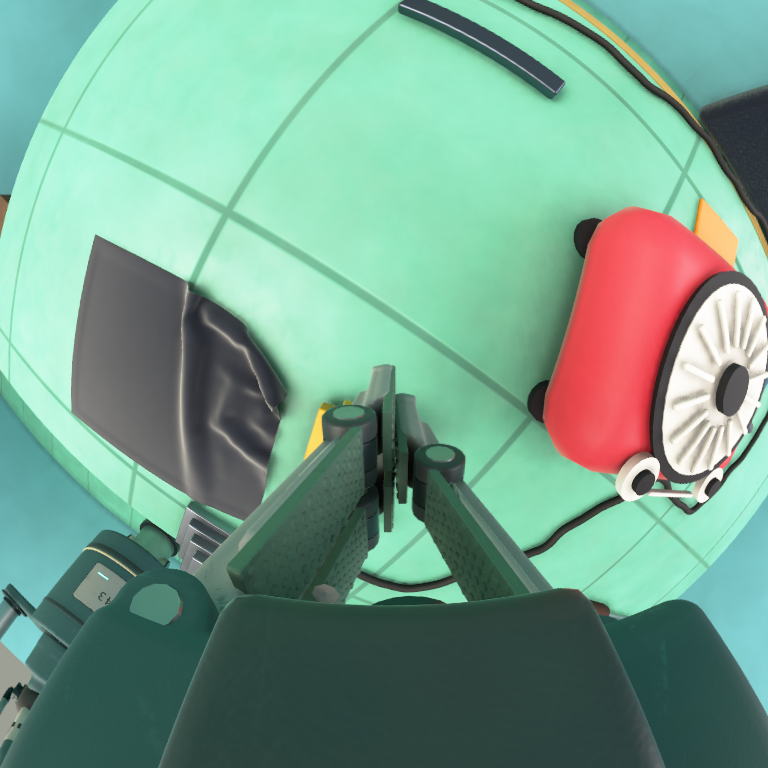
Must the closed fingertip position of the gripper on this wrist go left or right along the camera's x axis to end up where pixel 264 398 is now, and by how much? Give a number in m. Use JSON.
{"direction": "left", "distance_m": 0.104}

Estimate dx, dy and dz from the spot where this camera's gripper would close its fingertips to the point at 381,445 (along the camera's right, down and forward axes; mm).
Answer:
(-7, 2, -34)

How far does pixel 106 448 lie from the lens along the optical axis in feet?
0.951

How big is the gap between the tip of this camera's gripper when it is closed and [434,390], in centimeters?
9.1

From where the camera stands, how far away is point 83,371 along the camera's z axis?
0.258 meters

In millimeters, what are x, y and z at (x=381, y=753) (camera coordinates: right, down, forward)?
(0, 20, 10)

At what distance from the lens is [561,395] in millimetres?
202

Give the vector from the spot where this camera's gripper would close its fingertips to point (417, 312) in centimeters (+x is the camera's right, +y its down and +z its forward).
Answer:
(1.9, -7.7, 6.3)

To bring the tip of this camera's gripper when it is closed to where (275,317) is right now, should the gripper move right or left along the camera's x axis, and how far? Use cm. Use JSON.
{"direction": "left", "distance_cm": 8.9}

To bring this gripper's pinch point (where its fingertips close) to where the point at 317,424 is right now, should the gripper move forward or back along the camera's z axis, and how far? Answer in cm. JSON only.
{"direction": "forward", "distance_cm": 7.0}

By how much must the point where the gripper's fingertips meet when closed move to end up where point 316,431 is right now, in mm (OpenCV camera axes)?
(-57, 12, 72)

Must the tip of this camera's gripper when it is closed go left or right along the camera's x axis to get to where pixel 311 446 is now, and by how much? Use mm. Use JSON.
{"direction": "left", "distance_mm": 62}

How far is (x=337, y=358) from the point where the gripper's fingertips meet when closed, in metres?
0.096

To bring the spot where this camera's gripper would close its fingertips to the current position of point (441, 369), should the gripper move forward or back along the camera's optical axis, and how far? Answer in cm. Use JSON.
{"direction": "forward", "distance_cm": 7.6}

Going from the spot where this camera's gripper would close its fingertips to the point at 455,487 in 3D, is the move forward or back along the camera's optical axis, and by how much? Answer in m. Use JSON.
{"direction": "back", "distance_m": 0.071}

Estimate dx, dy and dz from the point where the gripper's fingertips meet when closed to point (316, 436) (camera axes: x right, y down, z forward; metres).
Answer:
(-0.057, 0.016, 0.073)

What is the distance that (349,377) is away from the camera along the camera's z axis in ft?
0.834

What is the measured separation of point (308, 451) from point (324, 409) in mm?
39
